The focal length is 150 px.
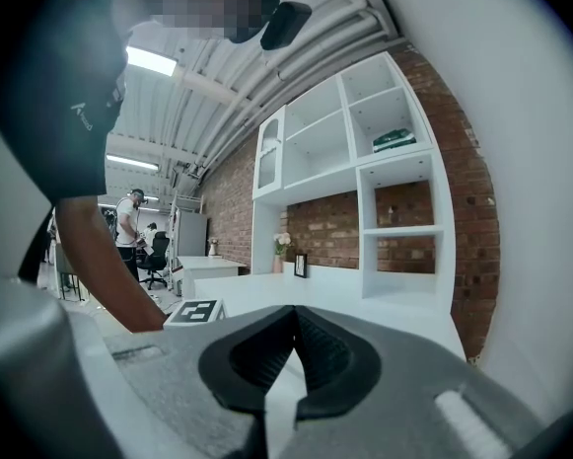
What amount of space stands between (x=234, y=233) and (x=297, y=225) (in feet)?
3.88

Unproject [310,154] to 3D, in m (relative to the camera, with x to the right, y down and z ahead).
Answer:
(0.167, -0.542, 0.996)

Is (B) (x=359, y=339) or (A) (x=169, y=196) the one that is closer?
(B) (x=359, y=339)

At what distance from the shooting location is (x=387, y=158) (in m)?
0.44

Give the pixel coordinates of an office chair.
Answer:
[156,259]

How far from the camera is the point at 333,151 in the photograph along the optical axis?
892mm

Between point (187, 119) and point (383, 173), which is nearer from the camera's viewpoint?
point (383, 173)

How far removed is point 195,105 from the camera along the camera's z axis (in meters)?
1.80

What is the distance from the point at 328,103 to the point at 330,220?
838 millimetres

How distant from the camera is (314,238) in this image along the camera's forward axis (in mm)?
1041

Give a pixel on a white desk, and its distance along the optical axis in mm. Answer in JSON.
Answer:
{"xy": [275, 288], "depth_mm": 696}

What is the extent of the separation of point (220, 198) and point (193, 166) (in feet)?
4.28

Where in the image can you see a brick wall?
[472,204]

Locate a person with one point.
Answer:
[129, 223]

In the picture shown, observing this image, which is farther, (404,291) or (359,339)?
(404,291)

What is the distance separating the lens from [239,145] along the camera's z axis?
232.6 cm

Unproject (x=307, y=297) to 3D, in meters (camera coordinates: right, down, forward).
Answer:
(0.080, 0.272, 0.561)

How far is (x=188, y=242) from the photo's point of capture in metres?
2.57

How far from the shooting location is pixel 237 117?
171.8cm

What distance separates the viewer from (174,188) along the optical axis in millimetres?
4306

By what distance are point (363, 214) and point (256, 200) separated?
772 millimetres
